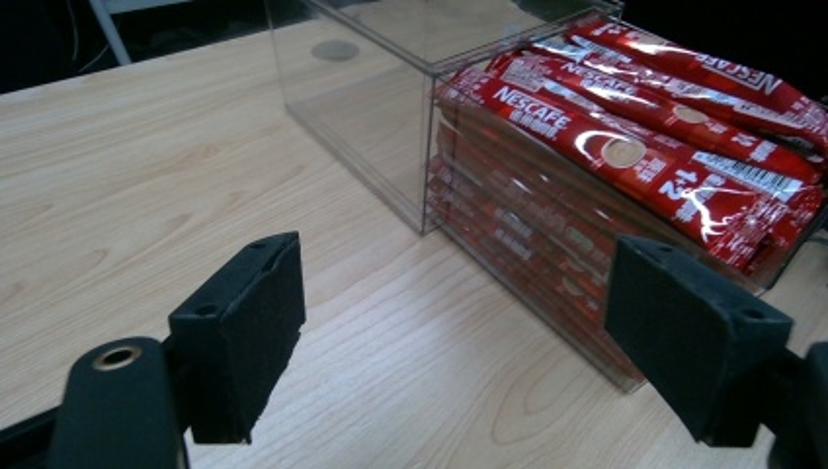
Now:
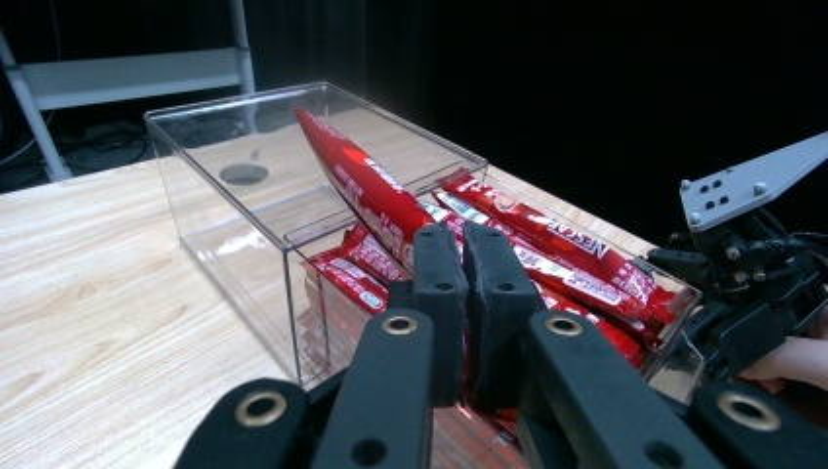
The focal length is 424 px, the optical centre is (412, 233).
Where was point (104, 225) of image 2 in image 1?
[213, 95]
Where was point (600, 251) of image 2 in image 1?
[769, 85]
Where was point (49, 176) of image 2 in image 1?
hidden
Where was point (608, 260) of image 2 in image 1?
[779, 95]
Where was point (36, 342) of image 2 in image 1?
[179, 190]
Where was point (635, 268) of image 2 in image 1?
[813, 102]
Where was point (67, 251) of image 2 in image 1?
[186, 116]
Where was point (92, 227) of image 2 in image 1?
[203, 97]
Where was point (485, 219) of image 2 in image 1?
[627, 60]
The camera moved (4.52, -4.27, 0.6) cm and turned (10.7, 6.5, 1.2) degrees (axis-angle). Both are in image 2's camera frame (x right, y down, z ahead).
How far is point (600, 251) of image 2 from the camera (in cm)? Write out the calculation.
Match in image 1: (769, 85)
Lens distortion: small
With the camera's turn undone = (769, 85) rotated by (-10.7, -6.5, -1.2) degrees = (679, 171)
Parallax in y = 171 − 251 = -80 px
Pixels from centre = 171 − 233 = -62 px
Depth = (focal length × move down − pixels from centre × move ahead) / parallax = (424 × (-4.27) − (-62) × 0.6) / (-80) = (-1810.48 − (-37.2)) / (-80) = -1773.28 / (-80) = 22.2 cm
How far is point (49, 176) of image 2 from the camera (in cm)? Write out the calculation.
Match in image 1: hidden, so can't triangulate
Estimated depth ≈ 143.9 cm
